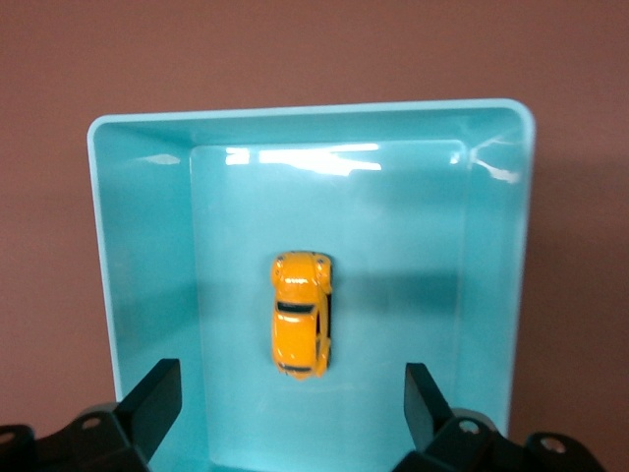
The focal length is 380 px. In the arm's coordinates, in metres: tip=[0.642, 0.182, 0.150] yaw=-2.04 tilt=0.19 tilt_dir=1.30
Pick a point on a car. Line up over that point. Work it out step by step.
Car: pixel (302, 315)
Where the gripper would land: (340, 292)
Offset right in the image ~ -0.023 m
Offset up in the image ~ -0.007 m
Image right, in the arm's axes = (cos(yaw), sin(yaw)) = (cos(-2.04), sin(-2.04)) = (-0.452, -0.892)
Image up, in the arm's axes = (-sin(yaw), cos(yaw)) = (0.892, -0.452)
Move = offset right * image right + offset up * image up = -0.023 * (-0.452, -0.892) + (-0.007) * (0.892, -0.452) = (0.004, 0.024) m
New position = tip + move = (0.642, 0.182) + (0.004, 0.024) = (0.646, 0.206) m
Distance to move = sqrt(0.004**2 + 0.024**2) = 0.024 m
Lined up before moving (within 0.02 m)? 0.024 >= 0.02, so no
